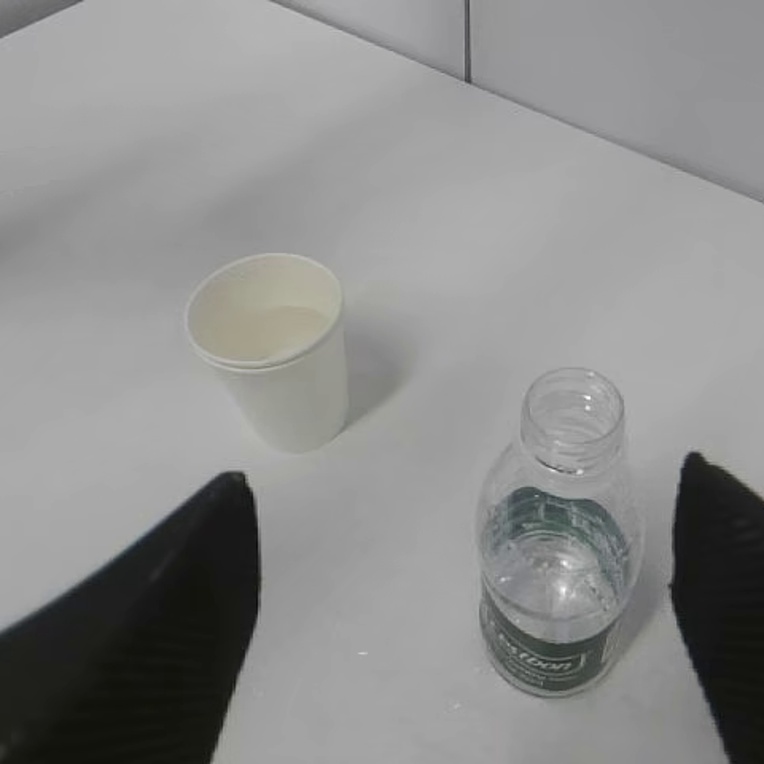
What's the distance from my viewpoint to the bottle? Answer in meters. 0.25
Could you tell me the width of the cup? Answer in meters. 0.07
How long is the cup in actual size? Answer in meters. 0.10
